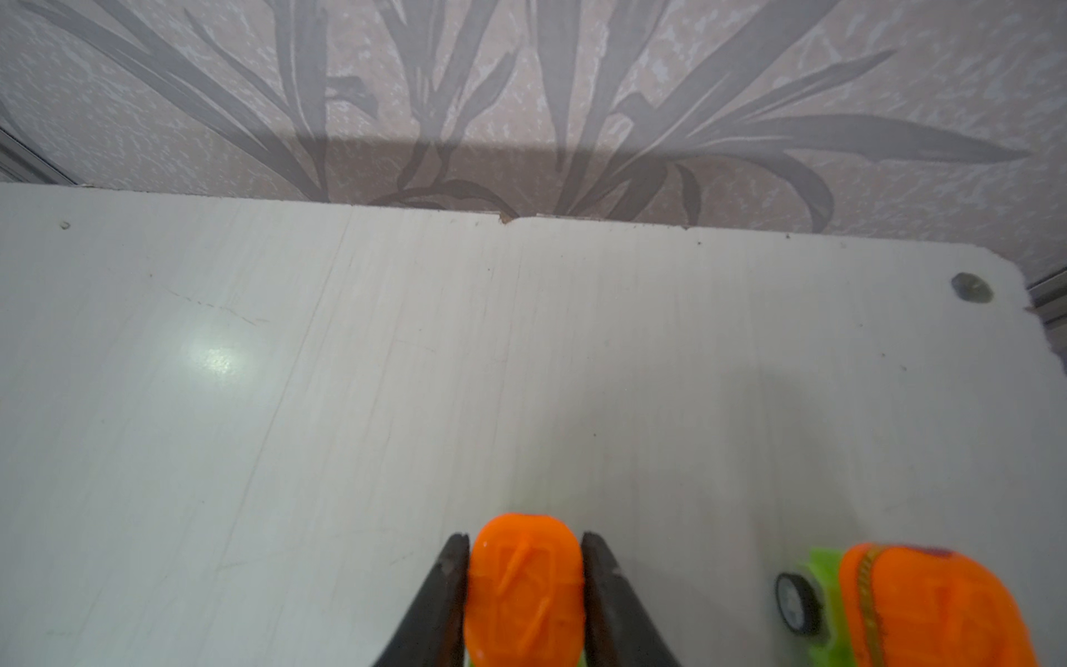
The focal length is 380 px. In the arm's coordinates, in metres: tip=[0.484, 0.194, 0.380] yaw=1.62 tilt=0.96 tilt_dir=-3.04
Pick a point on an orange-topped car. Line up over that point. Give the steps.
Orange-topped car: pixel (523, 590)
Spot straight below the gripper: (515, 551)
Gap right in the image: about 0.003 m
Gap up in the image: about -0.006 m
Image right, in the arm's axes = (cos(yaw), sin(yaw)) = (cos(1.62), sin(1.62)) = (-0.049, 0.999)
Image up, in the arm's axes = (-sin(yaw), cos(yaw)) = (-0.999, -0.049)
Move = gap right * image right + gap up * image up = 0.003 * (-0.049, 0.999) + (-0.006) * (-0.999, -0.049) = (0.006, 0.003) m
Target = tip + move = (0.484, 0.194) + (0.006, 0.003) = (0.490, 0.197) m
Length of the move = sqrt(0.006^2 + 0.003^2) = 0.007 m
Lined up to begin with (within 0.02 m)? 0.007 < 0.02, so yes
